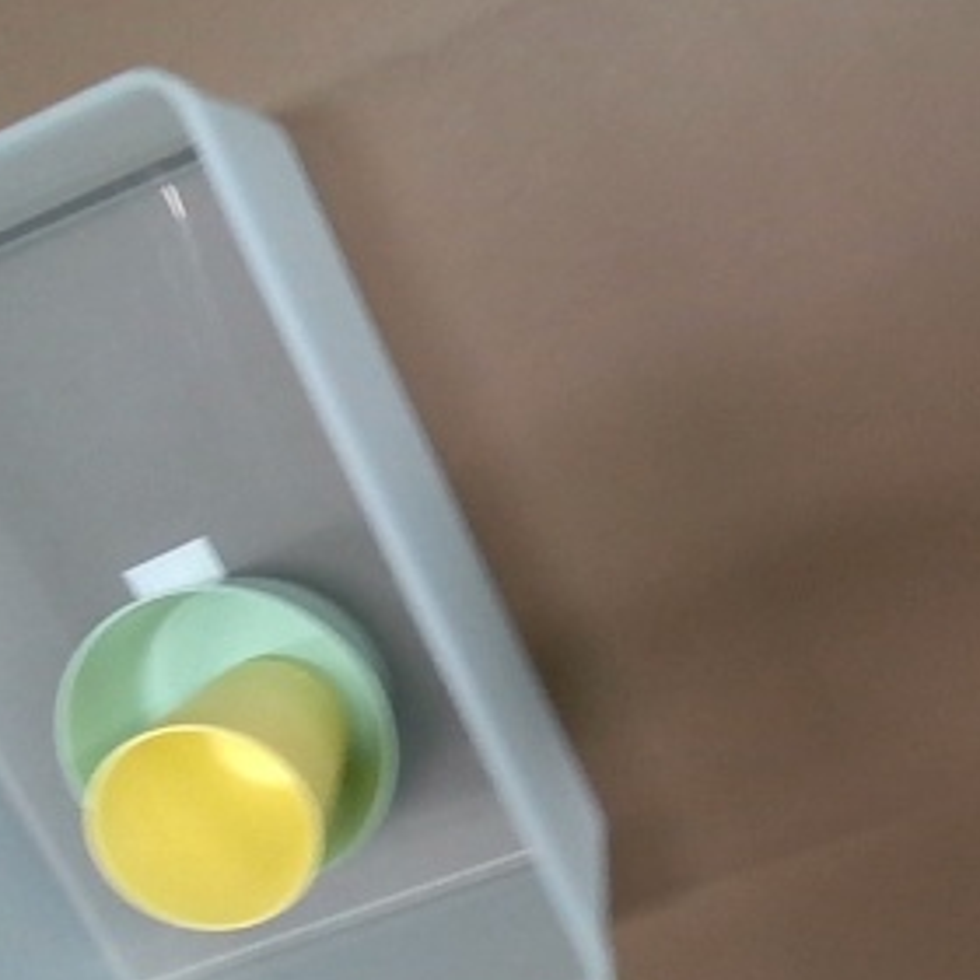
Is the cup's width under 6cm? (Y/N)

N

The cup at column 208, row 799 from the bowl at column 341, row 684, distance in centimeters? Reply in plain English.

Best guess: 8.0cm.

